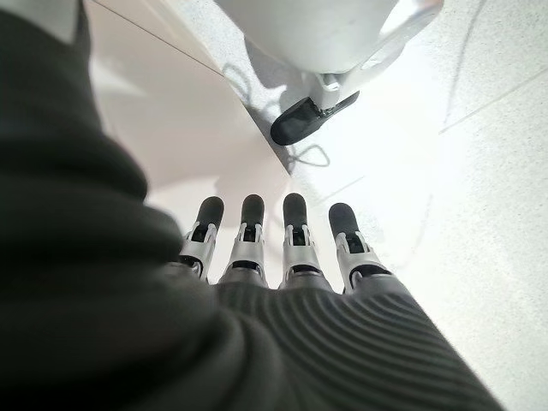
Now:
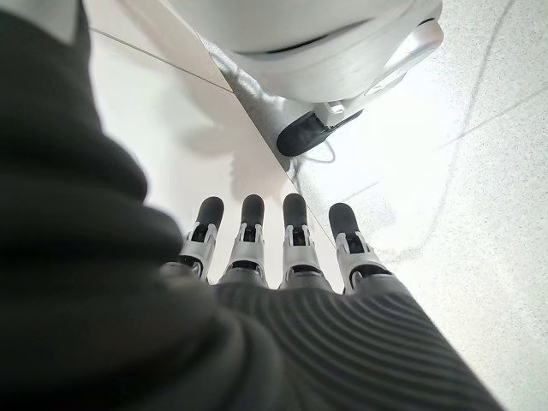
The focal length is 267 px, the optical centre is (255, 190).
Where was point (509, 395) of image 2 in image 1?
[510, 387]
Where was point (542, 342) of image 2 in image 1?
[543, 332]
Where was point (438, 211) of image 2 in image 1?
[436, 200]
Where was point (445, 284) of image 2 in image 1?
[444, 274]
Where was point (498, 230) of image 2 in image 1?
[497, 218]
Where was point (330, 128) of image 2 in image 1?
[325, 115]
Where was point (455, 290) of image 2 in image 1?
[453, 280]
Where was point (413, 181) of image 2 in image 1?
[411, 169]
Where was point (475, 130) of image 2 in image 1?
[473, 115]
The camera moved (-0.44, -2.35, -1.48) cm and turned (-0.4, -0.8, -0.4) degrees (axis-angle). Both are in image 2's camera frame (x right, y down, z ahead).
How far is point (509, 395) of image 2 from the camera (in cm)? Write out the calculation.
In image 1: (510, 387)
Lens distortion: too large to triangulate
Depth ~ 50.7 cm
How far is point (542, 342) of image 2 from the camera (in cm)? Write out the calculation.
In image 1: (543, 332)
Lens distortion: too large to triangulate
Depth ~ 48.0 cm
